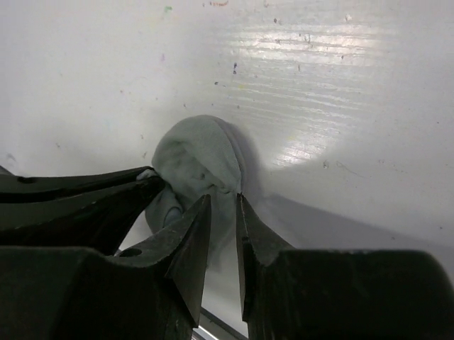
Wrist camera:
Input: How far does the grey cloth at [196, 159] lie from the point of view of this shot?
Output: about 17.5 centimetres
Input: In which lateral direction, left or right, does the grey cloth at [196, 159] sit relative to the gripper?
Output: left
